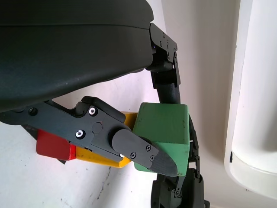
[request] In this picture, how far from the camera is the point at (39, 151)? Round it. Write numbers in words.
[reply] fifteen centimetres
[request] Along the viewing direction, how far away is the point at (51, 145)? Round it. Write numbers in words.
[reply] fifteen centimetres
[request] Can you tell how far the point at (54, 150) is from the camera? Round it. Write numbers in words.
[reply] fifteen centimetres
